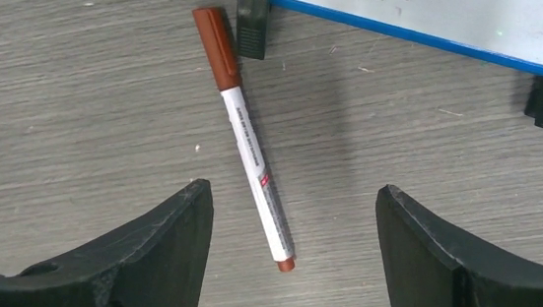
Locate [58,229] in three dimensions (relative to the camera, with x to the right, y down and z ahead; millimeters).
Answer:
(-120, 43, 251)

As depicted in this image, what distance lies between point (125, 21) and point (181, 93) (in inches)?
1.81

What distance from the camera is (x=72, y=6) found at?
222 mm

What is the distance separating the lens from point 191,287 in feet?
0.418

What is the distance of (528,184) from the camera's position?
0.207m

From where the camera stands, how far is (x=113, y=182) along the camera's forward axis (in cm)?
23.9

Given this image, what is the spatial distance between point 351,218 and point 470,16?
115 mm

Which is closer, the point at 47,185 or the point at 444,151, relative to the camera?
the point at 444,151

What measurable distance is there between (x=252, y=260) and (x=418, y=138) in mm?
111

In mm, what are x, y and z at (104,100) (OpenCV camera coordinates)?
(-87, -28, 230)

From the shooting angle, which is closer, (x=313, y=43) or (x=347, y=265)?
(x=313, y=43)

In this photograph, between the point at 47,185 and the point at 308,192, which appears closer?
the point at 308,192

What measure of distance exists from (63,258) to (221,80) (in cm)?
13.3

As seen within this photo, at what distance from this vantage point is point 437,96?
204 millimetres

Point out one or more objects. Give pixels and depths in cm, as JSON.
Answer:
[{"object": "thin white marker", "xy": [247, 143], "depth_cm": 21.4}]

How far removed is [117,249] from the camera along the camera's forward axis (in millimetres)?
91

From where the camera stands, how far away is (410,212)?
111mm

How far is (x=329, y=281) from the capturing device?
0.234 m
